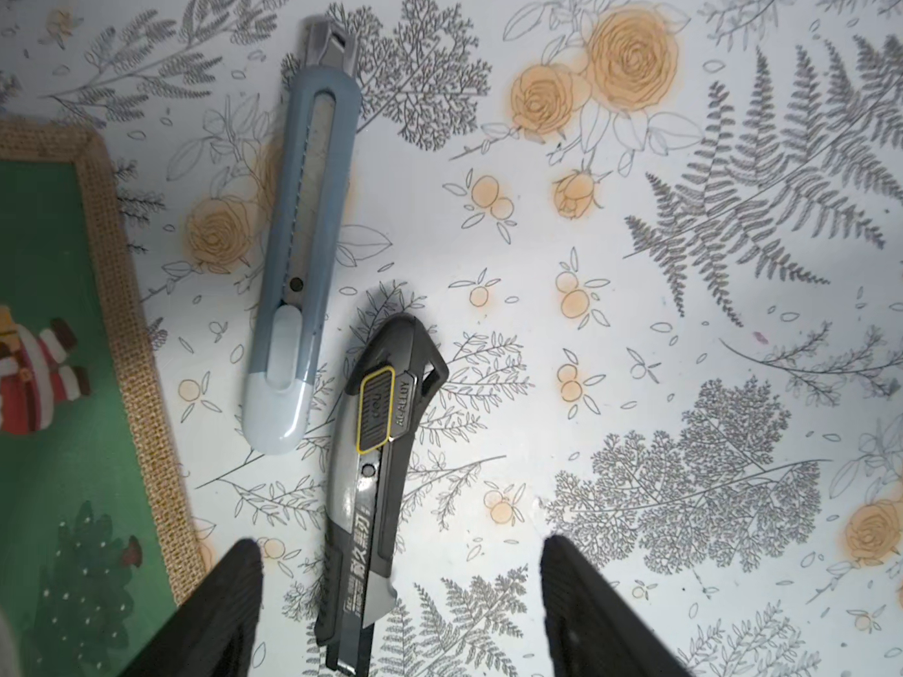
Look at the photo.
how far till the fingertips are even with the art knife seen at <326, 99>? 0.129 m
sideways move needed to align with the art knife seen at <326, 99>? Left: 0.028 m
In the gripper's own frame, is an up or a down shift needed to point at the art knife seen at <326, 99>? Up
